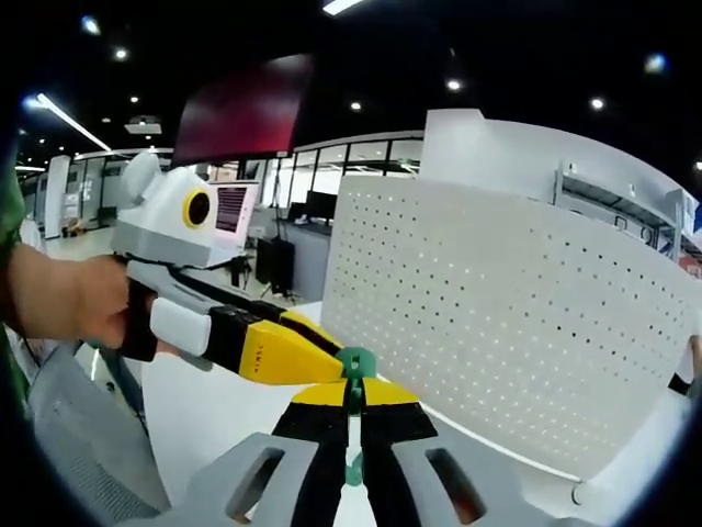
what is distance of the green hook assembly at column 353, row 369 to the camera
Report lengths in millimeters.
123 millimeters.
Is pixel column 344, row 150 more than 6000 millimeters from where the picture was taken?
No.
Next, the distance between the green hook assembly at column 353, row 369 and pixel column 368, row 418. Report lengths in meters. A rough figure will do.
About 0.05 meters apart.
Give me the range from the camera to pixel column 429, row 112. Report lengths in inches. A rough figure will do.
About 93 inches from the camera.
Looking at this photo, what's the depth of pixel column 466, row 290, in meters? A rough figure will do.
0.30 meters, roughly.
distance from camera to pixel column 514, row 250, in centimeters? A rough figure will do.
The depth is 24 centimeters.
